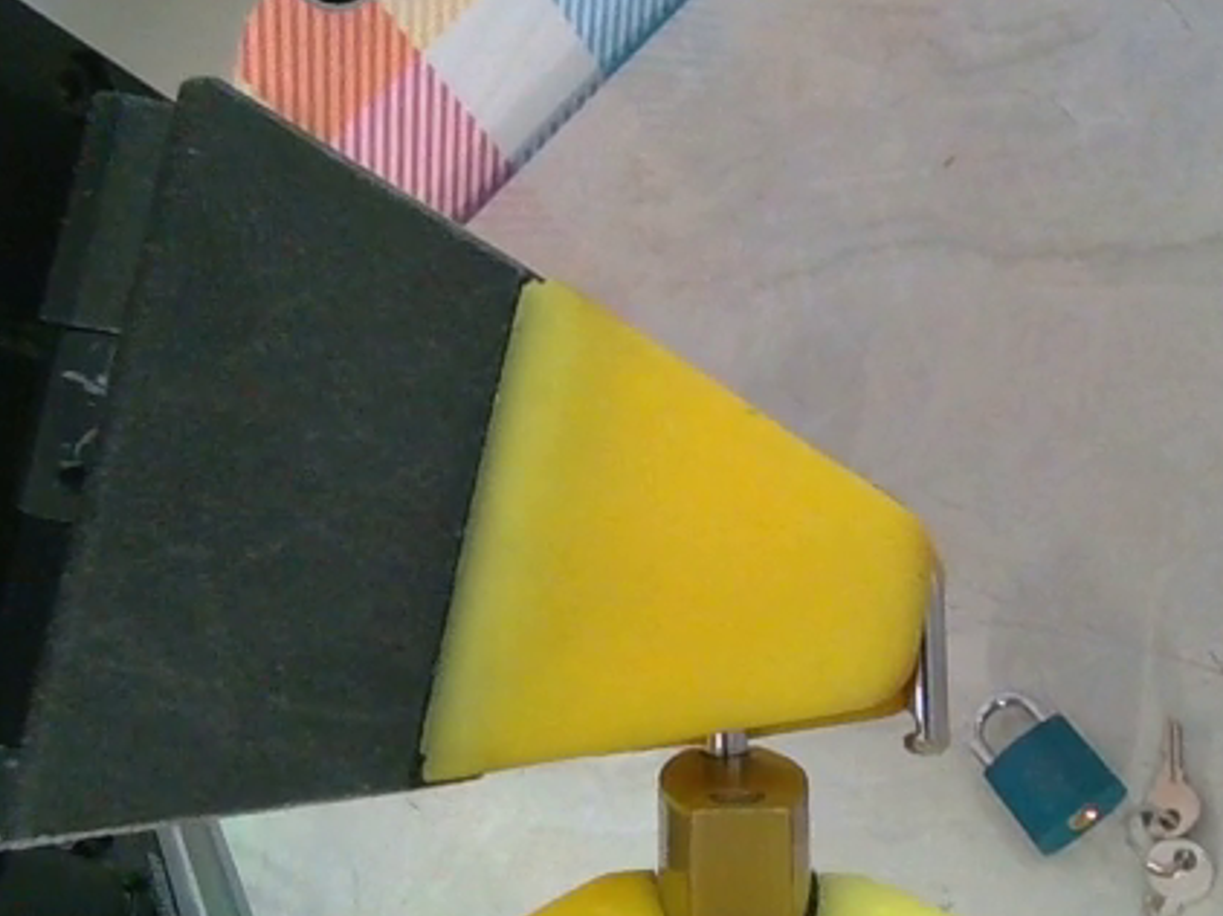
Relative to the small blue padlock near <1047, 778>, the brass padlock near <734, 839> in camera depth is closer.
In this photo, the way the brass padlock near <734, 839> must go, left or right, to reach the small blue padlock near <1047, 778> is right.
